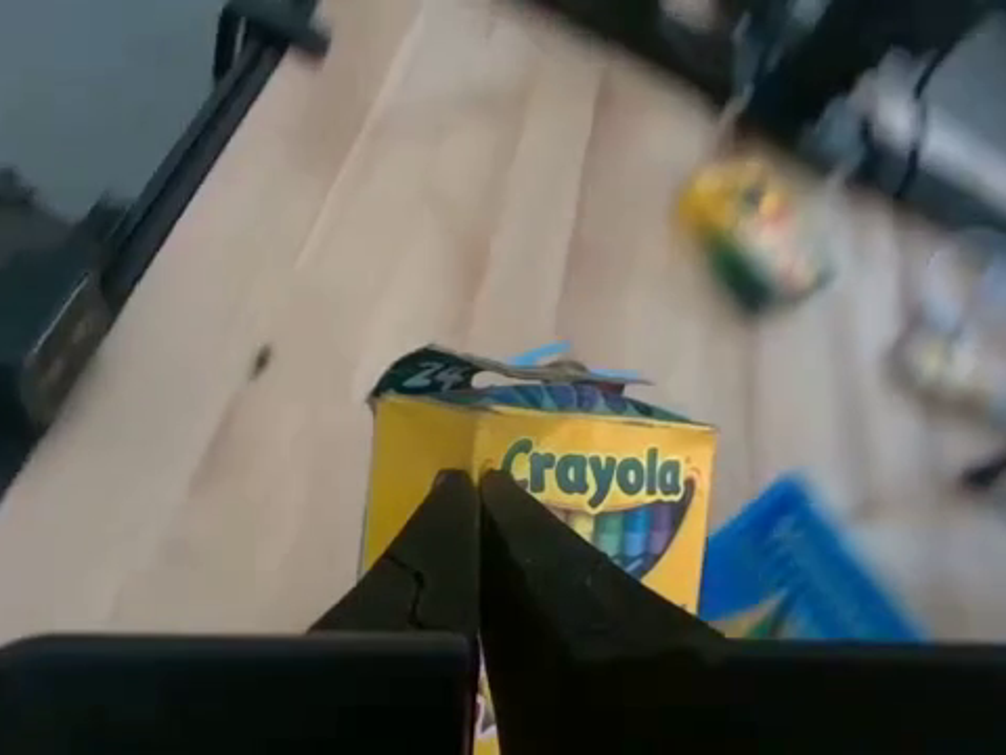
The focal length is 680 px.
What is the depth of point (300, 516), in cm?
27.5
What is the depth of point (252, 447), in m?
0.281
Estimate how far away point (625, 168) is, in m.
0.460
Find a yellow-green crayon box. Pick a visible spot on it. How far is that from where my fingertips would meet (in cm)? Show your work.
Where the fingertips would meet: pixel (483, 497), depth ≈ 10.9 cm
Yellow-green crayon box: pixel (606, 458), depth ≈ 12.0 cm
Ahead = object depth - fingertip depth = 12.0 - 10.9 = 1.1 cm
Right of the fingertips ≈ 2.3 cm
Down from the fingertips ≈ -0.5 cm
Distance = sqrt(ahead^2 + right^2 + down^2) = sqrt(1.1^2 + 2.3^2 + (-0.5)^2) = 2.6 cm
